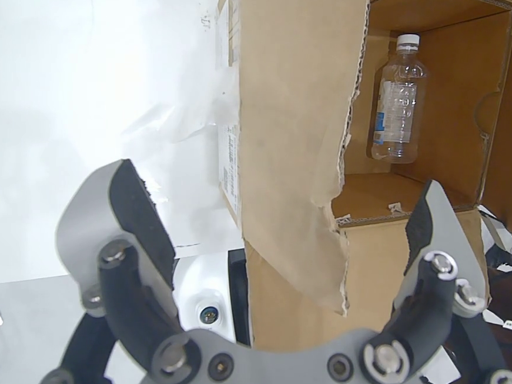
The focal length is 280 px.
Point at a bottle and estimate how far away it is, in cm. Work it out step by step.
Location: (402, 76)
Opposite edges: (393, 162), (409, 34)
Size in the image = sqrt((409 - 393)^2 + (162 - 34)^2) = 129 px
True size ≈ 15.5 cm
Depth = focal length * true size / size in the image = 280 * 15.5 / 129 = 33.6 cm
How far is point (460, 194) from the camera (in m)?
0.330
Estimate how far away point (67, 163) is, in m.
0.324
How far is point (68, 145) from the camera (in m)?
0.320
